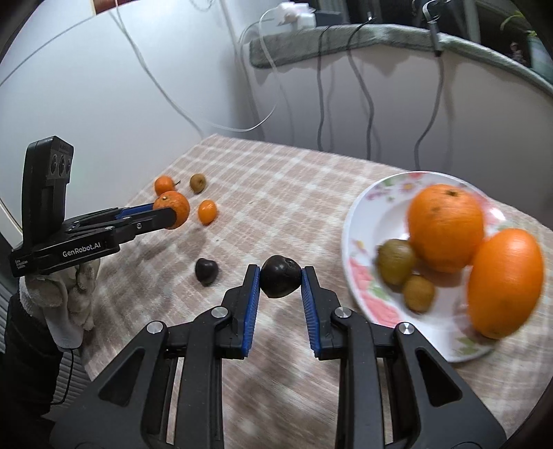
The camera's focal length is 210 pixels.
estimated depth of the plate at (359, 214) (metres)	0.167
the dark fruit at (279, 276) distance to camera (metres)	0.111
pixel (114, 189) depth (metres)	0.314
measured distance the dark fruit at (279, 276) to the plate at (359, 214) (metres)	0.093
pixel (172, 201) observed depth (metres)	0.184
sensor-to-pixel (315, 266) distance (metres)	0.178
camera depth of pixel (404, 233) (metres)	0.167
